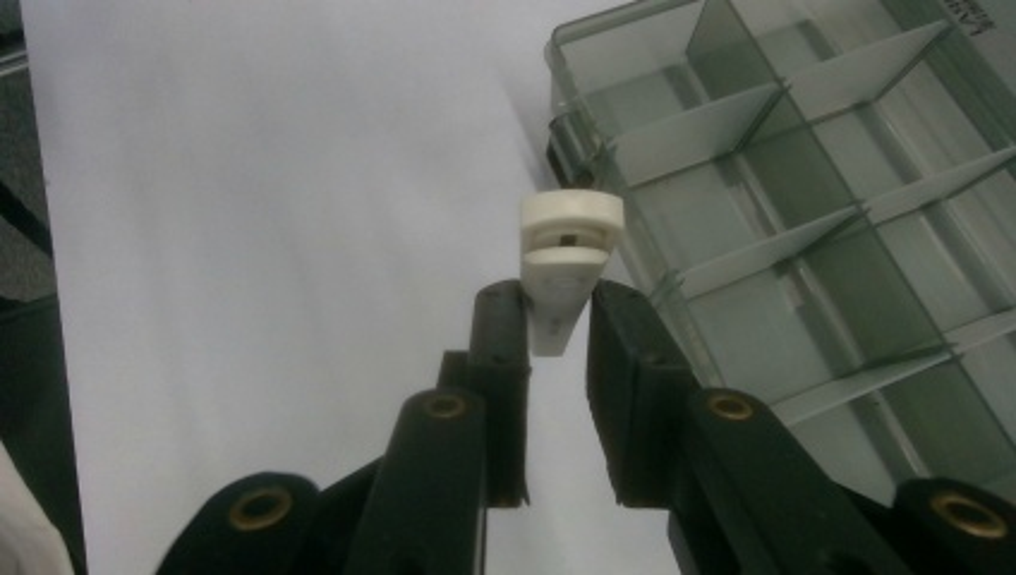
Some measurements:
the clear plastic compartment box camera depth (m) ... 0.17
